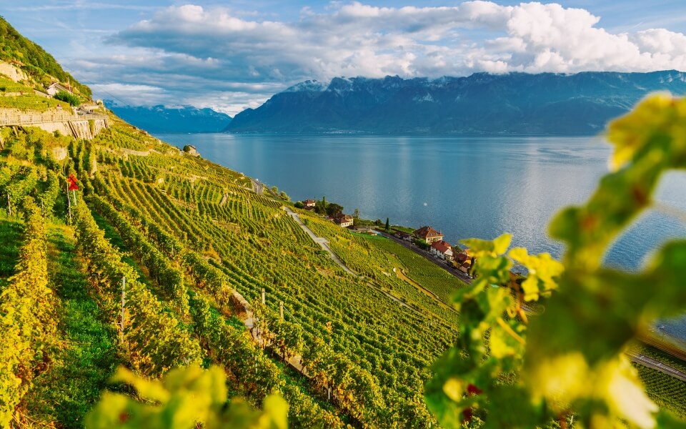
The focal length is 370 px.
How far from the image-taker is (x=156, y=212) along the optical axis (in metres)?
34.3

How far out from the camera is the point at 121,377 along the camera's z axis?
5.70 ft

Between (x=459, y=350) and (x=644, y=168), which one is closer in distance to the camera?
(x=644, y=168)

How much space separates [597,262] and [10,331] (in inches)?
471

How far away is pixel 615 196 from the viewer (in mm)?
723

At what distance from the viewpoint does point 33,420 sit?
8414 millimetres

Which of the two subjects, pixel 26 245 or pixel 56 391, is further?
pixel 26 245

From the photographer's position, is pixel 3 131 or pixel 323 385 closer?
pixel 323 385

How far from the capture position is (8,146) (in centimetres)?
2845

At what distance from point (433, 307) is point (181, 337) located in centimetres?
3708

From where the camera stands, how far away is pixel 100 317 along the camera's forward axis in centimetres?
1362

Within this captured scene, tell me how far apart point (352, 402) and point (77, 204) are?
69.7ft

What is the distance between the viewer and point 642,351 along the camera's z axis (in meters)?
42.6

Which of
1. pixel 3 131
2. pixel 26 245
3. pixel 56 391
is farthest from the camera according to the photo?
pixel 3 131

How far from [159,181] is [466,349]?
169 ft

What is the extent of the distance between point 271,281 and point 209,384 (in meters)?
30.7

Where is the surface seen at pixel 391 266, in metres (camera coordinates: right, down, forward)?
(7.54, 8.09, 58.47)

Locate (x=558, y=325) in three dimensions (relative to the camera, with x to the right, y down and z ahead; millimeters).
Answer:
(410, 211, 711)

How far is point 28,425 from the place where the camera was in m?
8.14

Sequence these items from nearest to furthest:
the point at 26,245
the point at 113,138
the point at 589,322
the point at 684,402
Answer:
the point at 589,322 < the point at 26,245 < the point at 684,402 < the point at 113,138

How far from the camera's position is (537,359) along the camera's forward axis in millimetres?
768

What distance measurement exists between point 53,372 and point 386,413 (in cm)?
971

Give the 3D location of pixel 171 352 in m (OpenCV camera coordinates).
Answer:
(-4.99, 4.01, 10.92)
